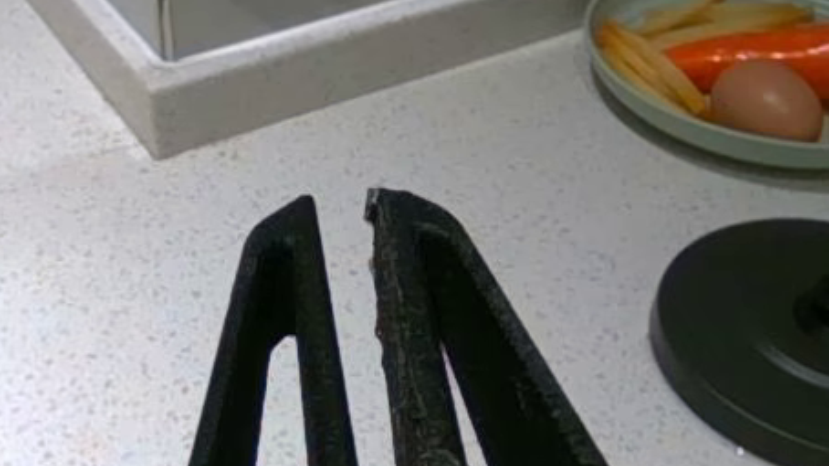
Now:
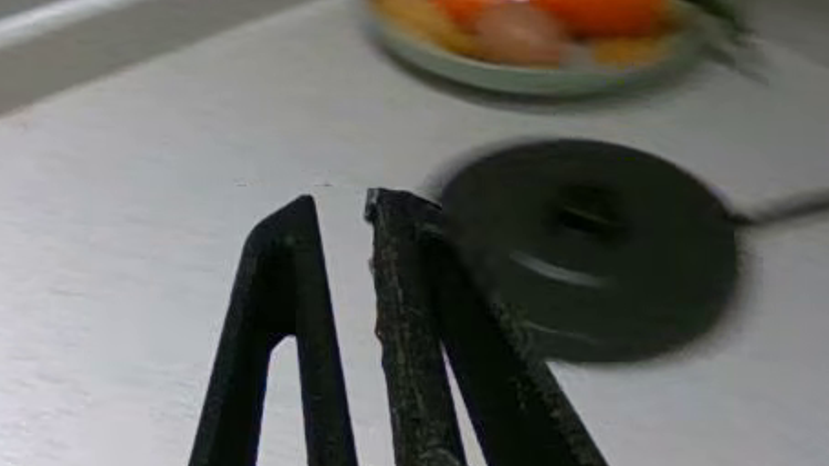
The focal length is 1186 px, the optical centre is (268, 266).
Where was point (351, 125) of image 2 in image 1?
[572, 183]
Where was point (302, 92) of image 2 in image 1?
[523, 142]
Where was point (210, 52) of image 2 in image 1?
[425, 90]
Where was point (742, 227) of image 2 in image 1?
out of view
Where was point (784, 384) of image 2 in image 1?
out of view
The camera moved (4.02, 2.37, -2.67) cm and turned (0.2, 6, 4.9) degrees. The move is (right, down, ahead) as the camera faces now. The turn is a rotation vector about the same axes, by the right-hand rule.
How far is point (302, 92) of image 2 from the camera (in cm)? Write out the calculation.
In image 1: (523, 142)
Lens distortion: small
With the camera's turn undone = (523, 142) rotated by (-0.2, -6, -4.9) degrees = (384, 132)
Parallax in x = 384 − 302 = 82 px
Pixels from centre = 384 − 268 = 116 px
Depth = (focal length × move right − pixels from centre × move ahead) ÷ parallax = (1186 × 4.02 − 116 × (-2.67)) ÷ 82 = (4767.72 − (-309.72)) ÷ 82 = 5077.44 ÷ 82 = 61.9 cm
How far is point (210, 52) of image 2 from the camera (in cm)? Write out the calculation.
In image 1: (425, 90)
Lens distortion: small
With the camera's turn undone = (425, 90) rotated by (-0.2, -6, -4.9) degrees = (285, 88)
Parallax in x = 285 − 210 = 75 px
Pixels from centre = 285 − 268 = 17 px
Depth = (focal length × move right − pixels from centre × move ahead) ÷ parallax = (1186 × 4.02 − 17 × (-2.67)) ÷ 75 = (4767.72 − (-45.39)) ÷ 75 = 4813.11 ÷ 75 = 64.2 cm
